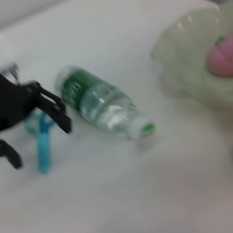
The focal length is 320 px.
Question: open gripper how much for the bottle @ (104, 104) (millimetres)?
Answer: 61 millimetres.

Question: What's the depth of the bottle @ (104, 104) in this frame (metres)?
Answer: 0.418 metres.

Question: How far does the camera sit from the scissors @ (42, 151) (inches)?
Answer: 17.6 inches.

